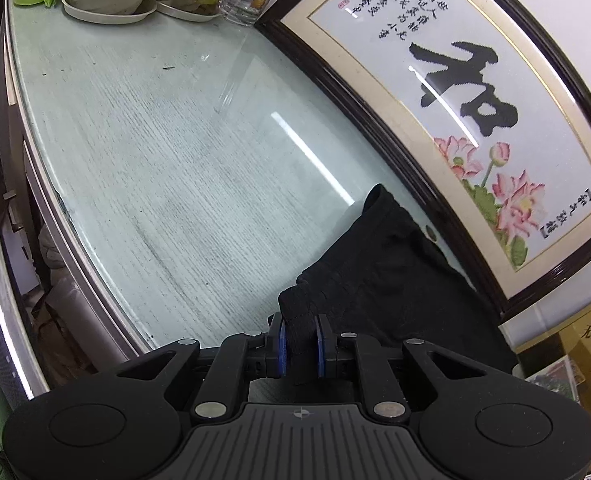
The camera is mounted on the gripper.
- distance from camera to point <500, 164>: 47.5 centimetres
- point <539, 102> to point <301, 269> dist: 55.7 centimetres
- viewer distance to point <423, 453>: 4.3 centimetres
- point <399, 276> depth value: 34.9 centimetres
